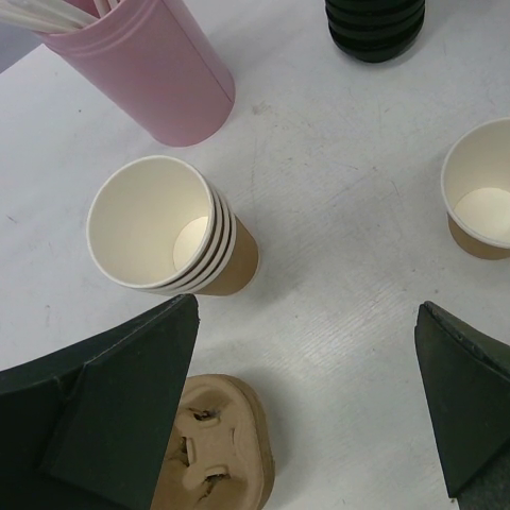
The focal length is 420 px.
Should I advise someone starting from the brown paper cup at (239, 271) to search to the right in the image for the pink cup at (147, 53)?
No.

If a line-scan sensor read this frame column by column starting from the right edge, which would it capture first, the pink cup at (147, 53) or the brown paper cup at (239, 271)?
The brown paper cup.

